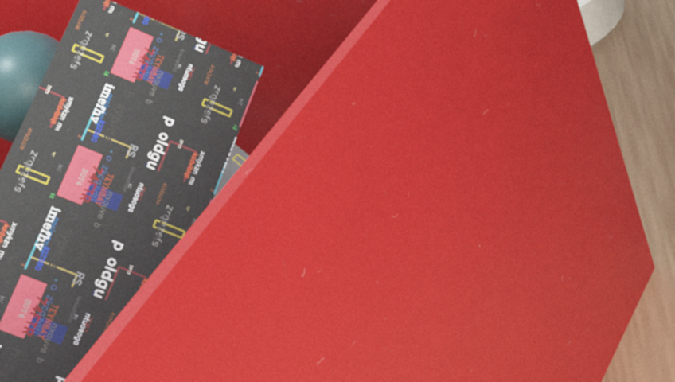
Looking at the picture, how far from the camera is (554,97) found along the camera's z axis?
1.501ft

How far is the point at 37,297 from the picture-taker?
0.40m

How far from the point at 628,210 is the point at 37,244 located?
259 millimetres

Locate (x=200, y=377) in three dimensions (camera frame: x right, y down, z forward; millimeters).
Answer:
(-35, 48, 305)

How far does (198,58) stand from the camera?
443mm

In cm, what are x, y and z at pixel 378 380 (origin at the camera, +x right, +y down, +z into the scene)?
(1.3, 5.9, 37.1)

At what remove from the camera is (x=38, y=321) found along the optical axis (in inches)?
15.65

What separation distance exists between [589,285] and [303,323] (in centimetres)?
19.2

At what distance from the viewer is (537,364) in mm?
459

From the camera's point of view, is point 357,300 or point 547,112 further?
point 547,112

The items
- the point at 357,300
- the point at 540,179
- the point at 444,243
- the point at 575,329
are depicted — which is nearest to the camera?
the point at 357,300

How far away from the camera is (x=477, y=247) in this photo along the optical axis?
0.42 m

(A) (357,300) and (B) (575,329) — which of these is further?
(B) (575,329)

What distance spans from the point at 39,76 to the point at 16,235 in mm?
145

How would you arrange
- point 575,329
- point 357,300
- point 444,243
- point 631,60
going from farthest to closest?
point 631,60
point 575,329
point 444,243
point 357,300

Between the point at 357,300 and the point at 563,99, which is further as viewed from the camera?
the point at 563,99

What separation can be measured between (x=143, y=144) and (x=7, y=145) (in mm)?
336

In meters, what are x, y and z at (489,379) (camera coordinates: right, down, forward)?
(0.055, 0.068, 0.429)

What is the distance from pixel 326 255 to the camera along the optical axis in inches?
13.62

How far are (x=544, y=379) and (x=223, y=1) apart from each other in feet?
0.78

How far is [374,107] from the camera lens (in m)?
0.36

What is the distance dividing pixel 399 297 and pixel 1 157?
1.388 feet

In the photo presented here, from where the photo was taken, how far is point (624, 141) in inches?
24.86
